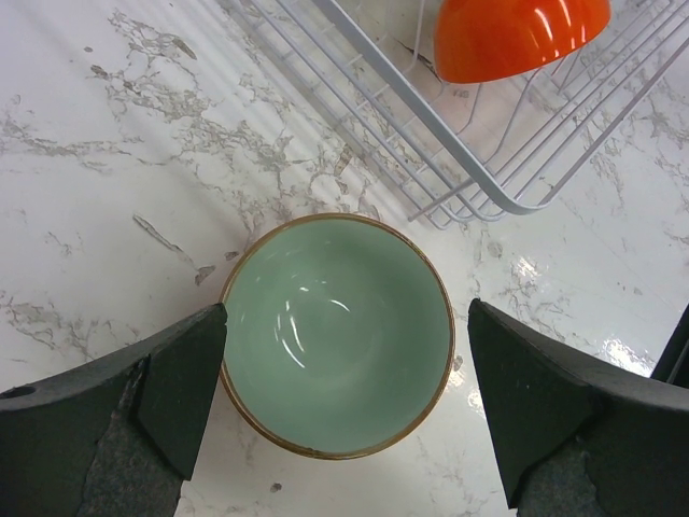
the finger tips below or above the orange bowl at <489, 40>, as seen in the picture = below
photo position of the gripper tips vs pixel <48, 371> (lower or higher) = higher
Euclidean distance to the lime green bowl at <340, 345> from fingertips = 103 millimetres
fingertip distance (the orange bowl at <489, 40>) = 199 millimetres
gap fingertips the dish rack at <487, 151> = 249 millimetres
